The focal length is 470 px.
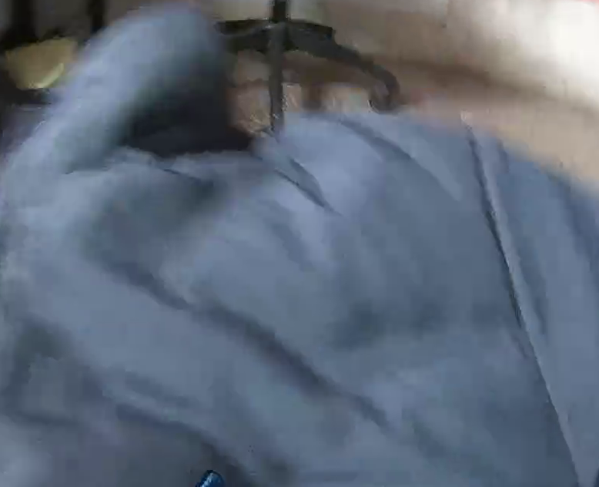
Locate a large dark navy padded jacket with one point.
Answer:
[346, 318]

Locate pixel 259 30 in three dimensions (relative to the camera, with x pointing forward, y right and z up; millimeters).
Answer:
(1044, -118, 502)

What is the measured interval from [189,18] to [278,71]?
863 millimetres

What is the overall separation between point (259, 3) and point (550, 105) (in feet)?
3.17

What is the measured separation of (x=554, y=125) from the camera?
1248 millimetres

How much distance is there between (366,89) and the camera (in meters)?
1.23

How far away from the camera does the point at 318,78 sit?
1.25 m

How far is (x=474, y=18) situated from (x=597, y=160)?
1.929ft

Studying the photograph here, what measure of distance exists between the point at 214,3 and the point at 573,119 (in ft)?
3.85

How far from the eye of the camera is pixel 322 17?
1359mm

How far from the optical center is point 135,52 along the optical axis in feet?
0.56

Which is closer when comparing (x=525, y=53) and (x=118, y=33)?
(x=118, y=33)

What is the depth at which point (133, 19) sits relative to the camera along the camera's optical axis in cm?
18.1

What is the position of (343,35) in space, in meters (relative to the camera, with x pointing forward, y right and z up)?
(1.395, 0.102, 0.656)

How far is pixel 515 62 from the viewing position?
54.95 inches

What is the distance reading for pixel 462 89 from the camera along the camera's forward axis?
4.334 ft
